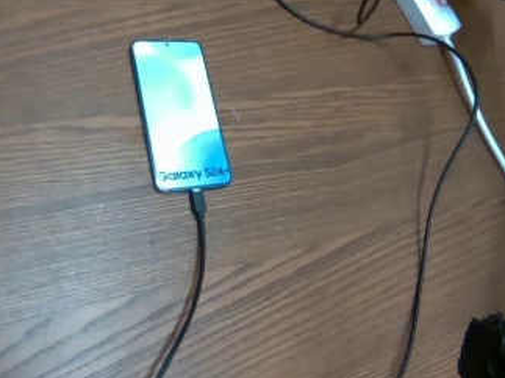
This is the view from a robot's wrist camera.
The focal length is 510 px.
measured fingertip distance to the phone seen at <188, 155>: 38 centimetres.
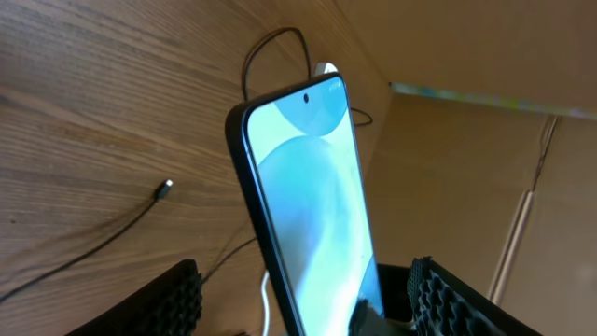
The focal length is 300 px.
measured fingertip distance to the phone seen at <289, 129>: 5 centimetres.
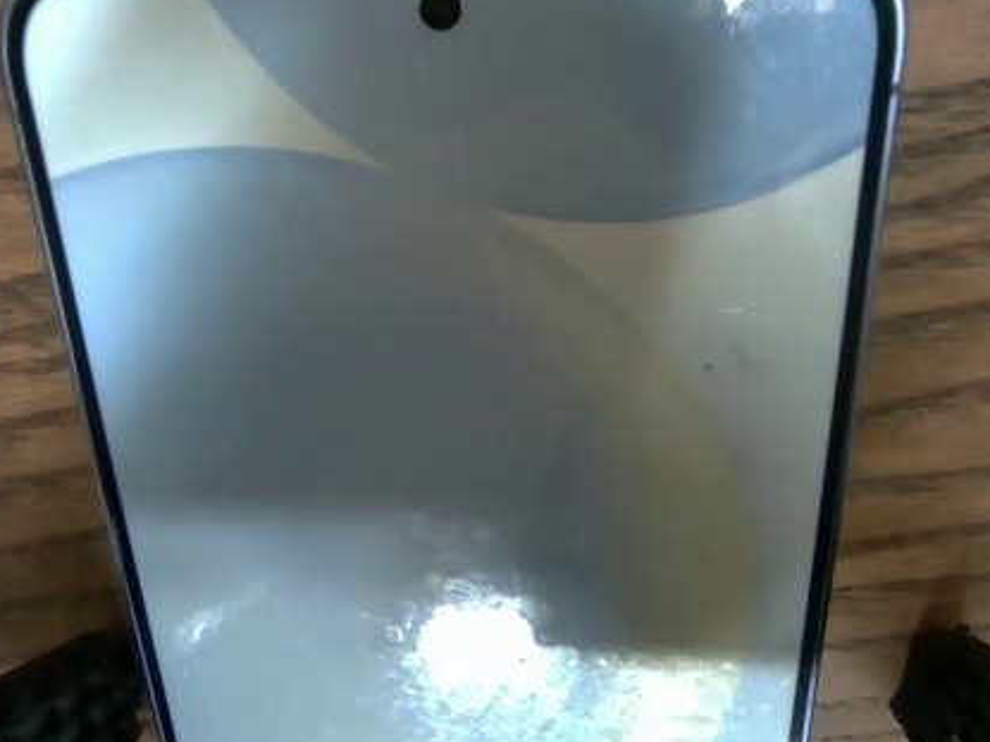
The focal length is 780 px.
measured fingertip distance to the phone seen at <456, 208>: 6 centimetres.
